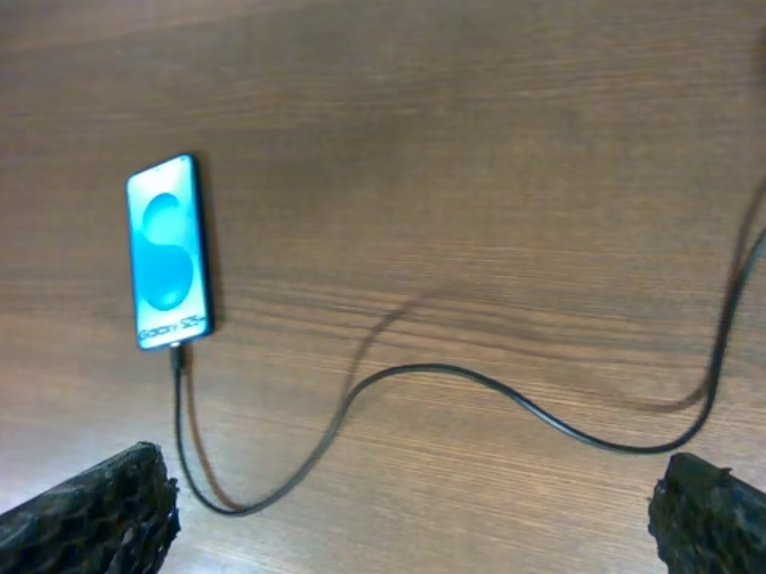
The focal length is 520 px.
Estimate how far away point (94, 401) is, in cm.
44.4
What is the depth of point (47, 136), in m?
0.52
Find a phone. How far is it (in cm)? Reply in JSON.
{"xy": [161, 188], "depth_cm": 44.2}
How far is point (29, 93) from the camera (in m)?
0.54
